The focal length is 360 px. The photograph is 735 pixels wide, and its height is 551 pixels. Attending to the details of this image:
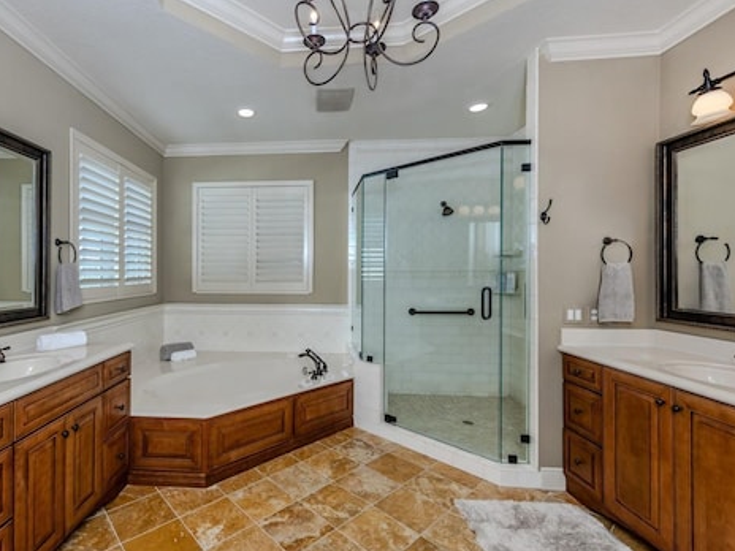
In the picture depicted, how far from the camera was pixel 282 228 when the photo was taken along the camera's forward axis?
3.68 metres

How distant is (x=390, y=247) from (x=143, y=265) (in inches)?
92.6

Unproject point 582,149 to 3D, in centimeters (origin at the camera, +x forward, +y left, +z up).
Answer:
(233, -128, 76)

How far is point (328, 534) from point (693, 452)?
1651mm

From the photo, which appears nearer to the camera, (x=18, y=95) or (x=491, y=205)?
(x=18, y=95)

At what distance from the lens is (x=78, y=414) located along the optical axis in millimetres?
1625

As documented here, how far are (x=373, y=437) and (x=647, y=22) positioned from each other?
10.4ft

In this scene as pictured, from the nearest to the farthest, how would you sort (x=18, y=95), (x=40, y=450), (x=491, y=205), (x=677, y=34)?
(x=40, y=450) → (x=18, y=95) → (x=677, y=34) → (x=491, y=205)

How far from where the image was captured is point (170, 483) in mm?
2109

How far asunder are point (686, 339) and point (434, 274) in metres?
1.82

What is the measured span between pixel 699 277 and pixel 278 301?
10.3 ft

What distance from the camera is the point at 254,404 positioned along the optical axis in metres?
2.38

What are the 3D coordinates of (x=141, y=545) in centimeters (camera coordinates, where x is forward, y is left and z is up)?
(164, 110, -130)

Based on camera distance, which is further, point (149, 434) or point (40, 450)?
point (149, 434)

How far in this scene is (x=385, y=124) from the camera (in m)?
3.25

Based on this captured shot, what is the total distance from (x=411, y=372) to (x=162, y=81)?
3077 mm

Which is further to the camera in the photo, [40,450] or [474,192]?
[474,192]

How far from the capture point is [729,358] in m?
1.97

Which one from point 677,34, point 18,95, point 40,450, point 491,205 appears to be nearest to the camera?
point 40,450

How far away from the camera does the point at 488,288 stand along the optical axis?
3080mm

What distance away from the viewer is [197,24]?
185 cm

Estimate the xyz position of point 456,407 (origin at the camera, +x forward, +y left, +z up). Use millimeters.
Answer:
(3192, -737, -1142)

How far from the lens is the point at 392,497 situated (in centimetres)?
214
